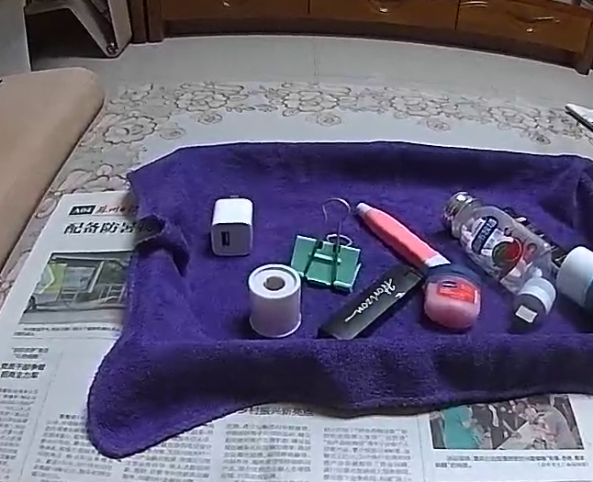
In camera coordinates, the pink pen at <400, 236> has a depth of 0.37 meters.
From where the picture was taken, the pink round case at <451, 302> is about 0.32 meters away.
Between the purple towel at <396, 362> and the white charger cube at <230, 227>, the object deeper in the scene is the white charger cube.
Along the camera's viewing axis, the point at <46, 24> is 2.01 meters out.
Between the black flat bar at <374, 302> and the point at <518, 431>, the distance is 0.11 meters.
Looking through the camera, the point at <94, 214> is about 0.42 meters away.
